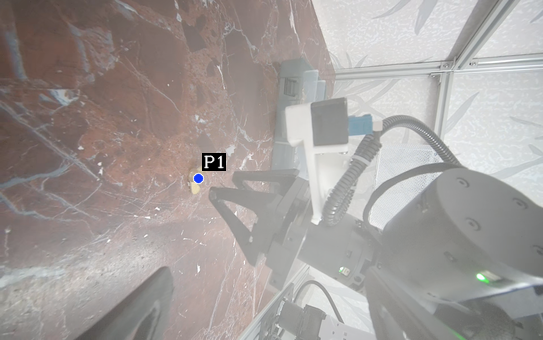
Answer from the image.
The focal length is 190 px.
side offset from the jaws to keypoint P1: Left by 0.081 m
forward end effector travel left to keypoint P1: 0.128 m
